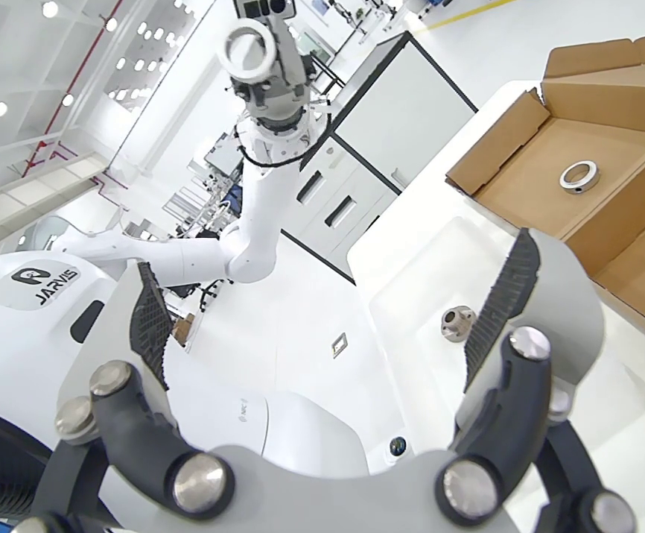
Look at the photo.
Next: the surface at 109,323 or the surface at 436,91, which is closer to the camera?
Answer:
The surface at 109,323 is nearer the lens.
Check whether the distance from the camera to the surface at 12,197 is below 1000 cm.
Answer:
Yes.
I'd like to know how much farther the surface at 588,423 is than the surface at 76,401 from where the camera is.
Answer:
Just about 23.9 cm.
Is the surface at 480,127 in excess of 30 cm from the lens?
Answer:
Yes.
